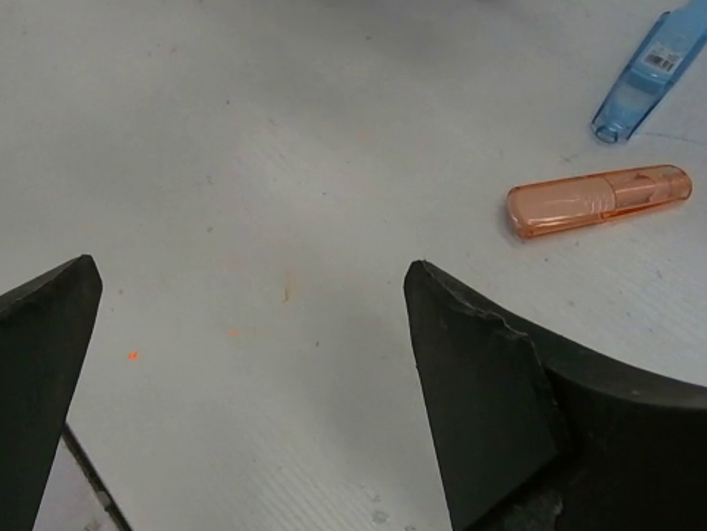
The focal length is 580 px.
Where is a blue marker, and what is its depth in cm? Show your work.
Location: (681, 31)
Opposite edges: (642, 44), (682, 74)
Apparent size = sqrt((682 - 642)^2 + (74 - 44)^2) = 50 px
Real size ≈ 2.5 cm
Depth = focal length * real size / apparent size = 580 * 2.5 / 50 = 29.0 cm
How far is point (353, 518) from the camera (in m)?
0.269
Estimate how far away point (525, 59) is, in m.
0.335
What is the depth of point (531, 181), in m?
0.307
